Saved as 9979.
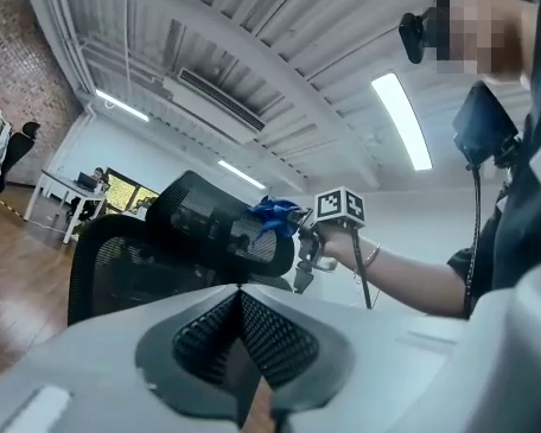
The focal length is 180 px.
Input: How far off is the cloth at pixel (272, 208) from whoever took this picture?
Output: Around 0.47 m
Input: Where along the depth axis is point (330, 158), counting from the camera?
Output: Around 3.07 m
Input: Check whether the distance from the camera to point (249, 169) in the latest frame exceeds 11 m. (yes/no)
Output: No
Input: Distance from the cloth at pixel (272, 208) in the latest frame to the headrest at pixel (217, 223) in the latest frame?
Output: Around 0.15 m
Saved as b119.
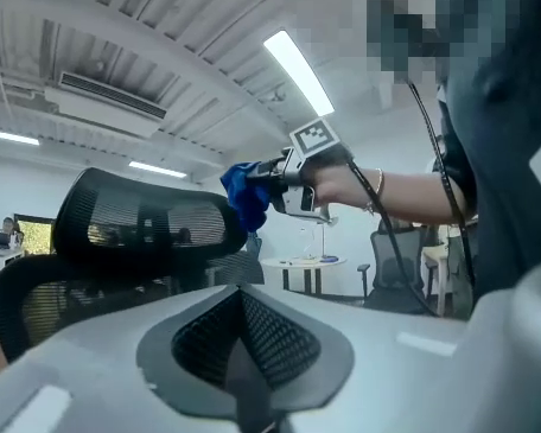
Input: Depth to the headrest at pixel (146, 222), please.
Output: Around 0.26 m
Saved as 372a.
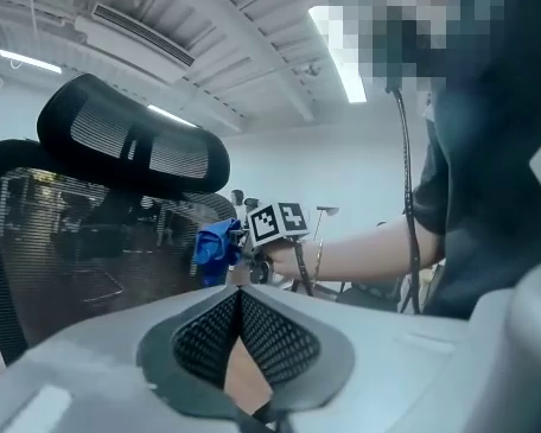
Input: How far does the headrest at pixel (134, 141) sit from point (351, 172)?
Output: Around 2.74 m
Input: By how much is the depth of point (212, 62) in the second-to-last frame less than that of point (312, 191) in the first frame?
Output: 2.39 m
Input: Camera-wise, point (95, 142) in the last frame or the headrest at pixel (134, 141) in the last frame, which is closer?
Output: Point (95, 142) in the last frame
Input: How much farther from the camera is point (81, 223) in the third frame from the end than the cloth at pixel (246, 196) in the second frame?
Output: 1.94 m
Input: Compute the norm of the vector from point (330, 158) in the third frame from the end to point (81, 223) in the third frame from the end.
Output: Around 4.84 m
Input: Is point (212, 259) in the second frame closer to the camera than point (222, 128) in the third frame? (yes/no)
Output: Yes
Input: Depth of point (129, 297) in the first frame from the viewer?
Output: Around 0.27 m
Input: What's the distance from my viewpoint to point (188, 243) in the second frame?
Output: Around 0.31 m
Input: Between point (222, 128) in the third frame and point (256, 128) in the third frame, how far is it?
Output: Around 1.10 m
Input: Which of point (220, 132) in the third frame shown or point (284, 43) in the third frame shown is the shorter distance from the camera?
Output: Point (284, 43) in the third frame shown
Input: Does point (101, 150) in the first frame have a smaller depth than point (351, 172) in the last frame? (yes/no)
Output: No
